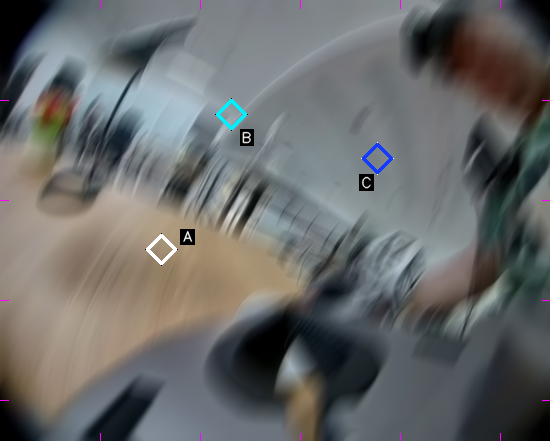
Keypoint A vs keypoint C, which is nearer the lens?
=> keypoint A
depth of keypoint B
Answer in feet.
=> 13.8
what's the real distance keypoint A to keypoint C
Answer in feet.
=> 16.4
